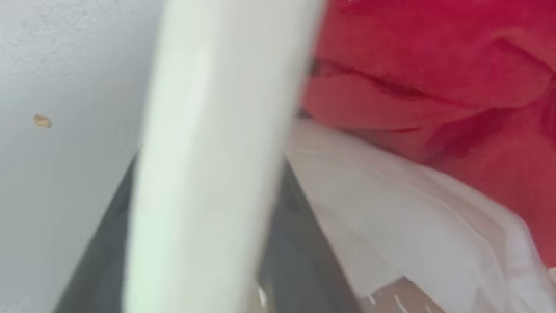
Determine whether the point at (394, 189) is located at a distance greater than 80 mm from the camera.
yes

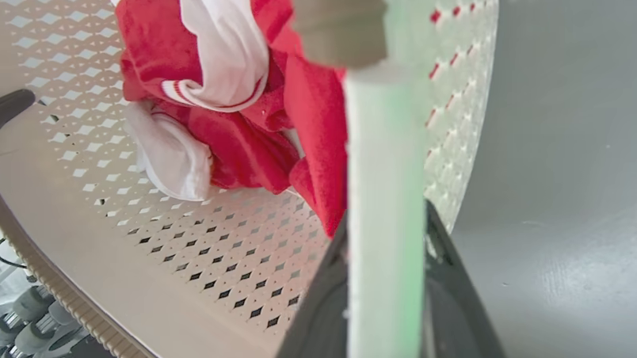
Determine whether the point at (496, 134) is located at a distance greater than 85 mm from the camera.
yes

